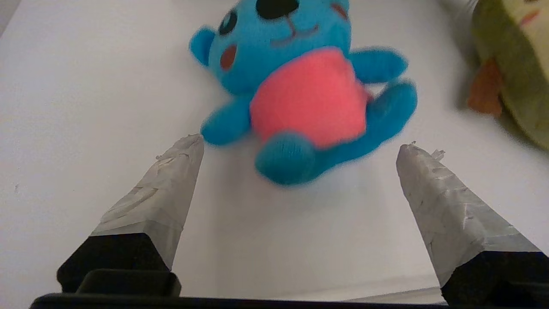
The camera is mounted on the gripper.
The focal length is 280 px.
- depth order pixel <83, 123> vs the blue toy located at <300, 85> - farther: pixel <83, 123>
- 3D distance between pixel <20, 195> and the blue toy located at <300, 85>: 23.7cm
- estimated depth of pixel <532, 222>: 22.9cm
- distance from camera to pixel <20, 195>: 22.2cm
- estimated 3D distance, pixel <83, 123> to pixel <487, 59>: 39.7cm
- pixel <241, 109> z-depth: 20.8cm
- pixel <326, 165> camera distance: 18.9cm
